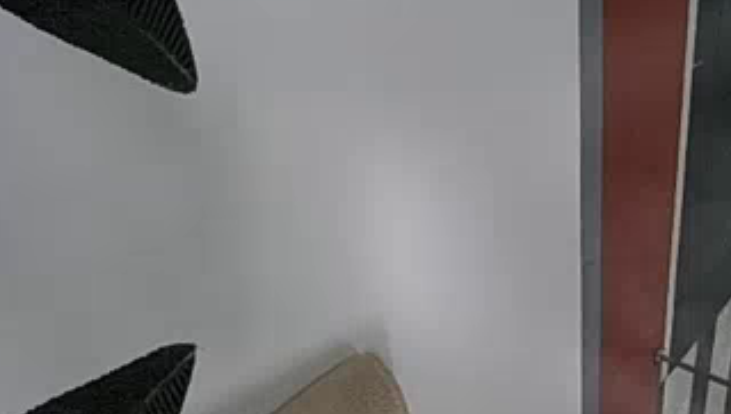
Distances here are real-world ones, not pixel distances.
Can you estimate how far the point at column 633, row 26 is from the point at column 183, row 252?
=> around 240.1cm
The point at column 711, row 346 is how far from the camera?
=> around 369.5cm
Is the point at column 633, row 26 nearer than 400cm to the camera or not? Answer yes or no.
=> yes
